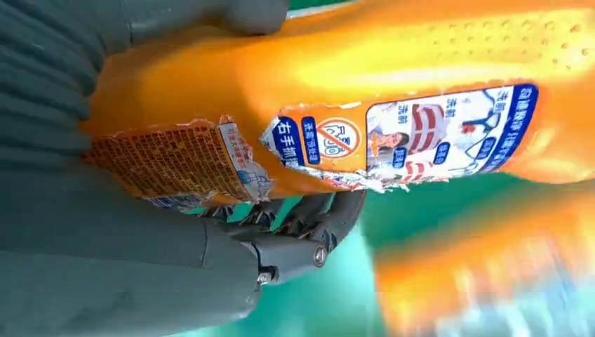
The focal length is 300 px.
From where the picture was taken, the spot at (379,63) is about 10.0 centimeters away.
